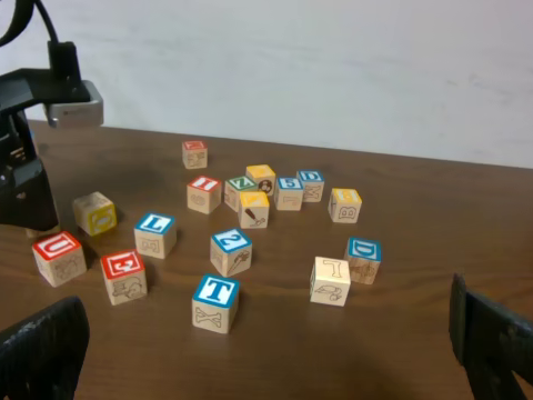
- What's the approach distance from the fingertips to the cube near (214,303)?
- Roughly 5.6 inches.
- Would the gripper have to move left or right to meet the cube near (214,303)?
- My answer: left.
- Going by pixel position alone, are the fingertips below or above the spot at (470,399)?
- The fingertips appear above the spot at (470,399) in the picture.
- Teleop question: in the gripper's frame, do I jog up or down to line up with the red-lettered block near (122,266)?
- Move the gripper down.
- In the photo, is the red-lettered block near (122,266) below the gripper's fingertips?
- No.
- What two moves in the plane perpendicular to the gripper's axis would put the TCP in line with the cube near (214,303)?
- The gripper should go 1.6 inches left and 4.5 inches down.
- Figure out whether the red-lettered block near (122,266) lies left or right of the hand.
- From what I can see, left.
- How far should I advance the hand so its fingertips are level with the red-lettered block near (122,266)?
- 6.8 inches forward.
